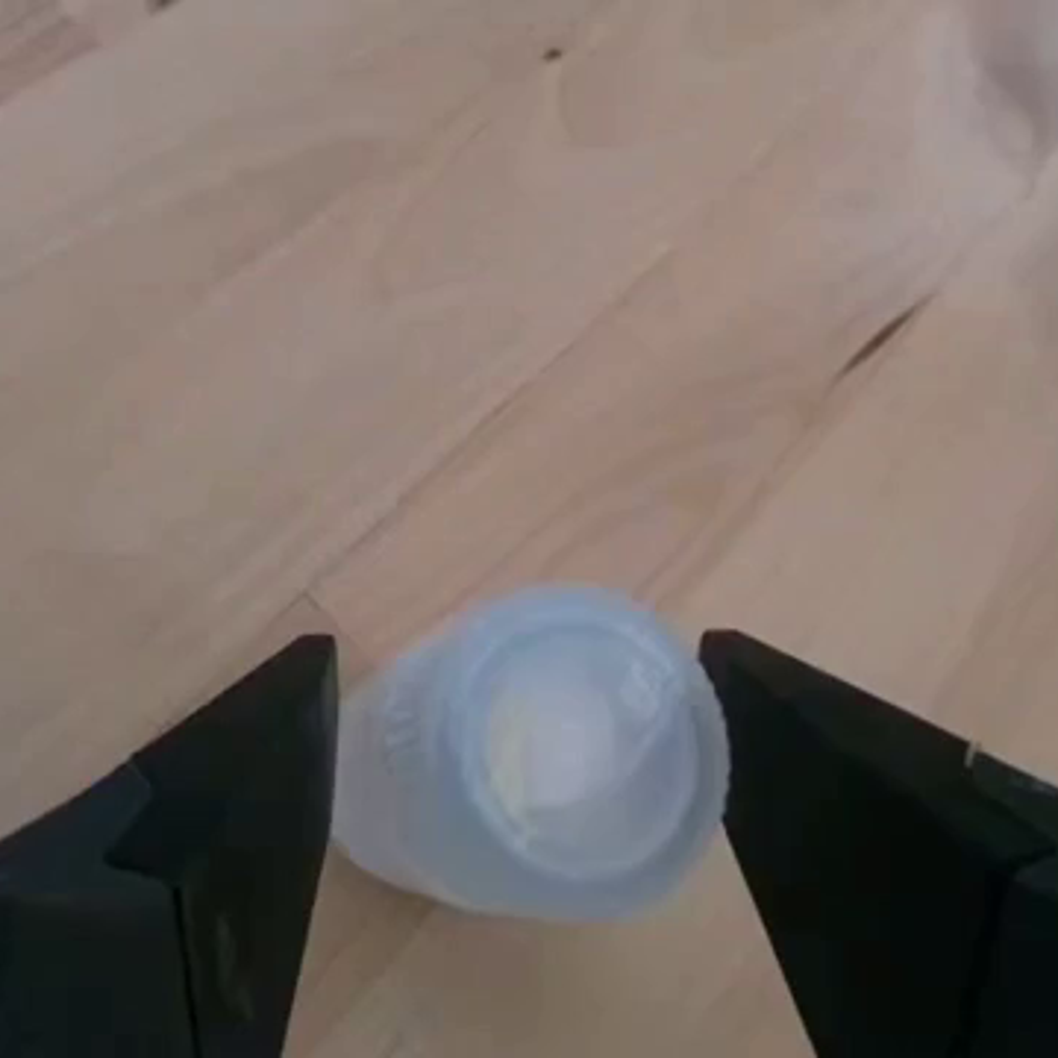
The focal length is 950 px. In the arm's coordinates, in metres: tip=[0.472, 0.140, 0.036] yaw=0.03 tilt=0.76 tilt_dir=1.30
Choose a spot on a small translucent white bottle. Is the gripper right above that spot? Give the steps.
Small translucent white bottle: pixel (524, 747)
Spot straight below the gripper: (535, 684)
Offset right in the image ≈ -0.007 m
Offset up in the image ≈ -0.010 m
Image right, in the arm's axes = (cos(yaw), sin(yaw)) = (cos(0.03), sin(0.03)) = (1.000, 0.030)
Image up, in the arm's axes = (-sin(yaw), cos(yaw)) = (-0.030, 1.000)
Move = offset right × image right + offset up × image up = -0.007 × (1.000, 0.030) + (-0.010) × (-0.030, 1.000) = (-0.007, -0.010) m
Target = tip + move = (0.472, 0.140) + (-0.007, -0.010) = (0.465, 0.130) m
Distance to move = √((-0.007)² + (-0.010)²) = 0.012 m
Lined up (within 0.02 m)? 0.012 < 0.02, so yes
